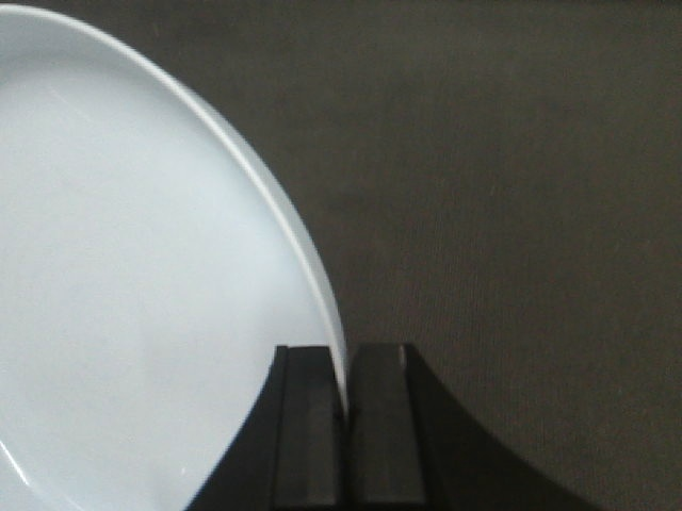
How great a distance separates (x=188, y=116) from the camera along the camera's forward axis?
0.442 ft

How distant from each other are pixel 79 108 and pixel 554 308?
13.26 inches

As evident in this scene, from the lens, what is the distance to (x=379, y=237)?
433 mm

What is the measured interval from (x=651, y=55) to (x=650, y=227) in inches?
11.54

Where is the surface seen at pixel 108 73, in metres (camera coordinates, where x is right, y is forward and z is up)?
(-0.061, 0.140, 0.043)

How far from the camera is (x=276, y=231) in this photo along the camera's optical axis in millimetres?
137

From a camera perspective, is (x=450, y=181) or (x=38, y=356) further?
(x=450, y=181)

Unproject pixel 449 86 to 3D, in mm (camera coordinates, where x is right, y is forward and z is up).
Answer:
(121, 587, 168)

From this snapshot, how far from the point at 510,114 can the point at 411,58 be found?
0.15 m

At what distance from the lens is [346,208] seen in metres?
0.46

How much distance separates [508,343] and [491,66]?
0.37 m

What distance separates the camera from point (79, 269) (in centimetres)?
17.1

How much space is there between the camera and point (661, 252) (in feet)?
1.35

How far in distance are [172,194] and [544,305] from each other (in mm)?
308

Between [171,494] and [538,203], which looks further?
[538,203]

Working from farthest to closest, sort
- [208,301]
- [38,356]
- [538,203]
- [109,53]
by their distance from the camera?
[538,203], [38,356], [208,301], [109,53]

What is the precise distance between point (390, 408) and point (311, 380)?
16 millimetres

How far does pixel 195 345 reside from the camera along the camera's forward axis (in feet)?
0.53

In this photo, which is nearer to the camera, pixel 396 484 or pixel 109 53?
pixel 396 484

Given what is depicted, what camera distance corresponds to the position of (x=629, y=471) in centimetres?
31.2

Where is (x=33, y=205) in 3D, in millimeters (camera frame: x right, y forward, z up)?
(-98, 168, 10)

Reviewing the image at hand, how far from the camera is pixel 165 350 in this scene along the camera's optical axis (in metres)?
0.17

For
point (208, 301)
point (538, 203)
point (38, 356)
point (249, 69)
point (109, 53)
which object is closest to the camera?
point (109, 53)
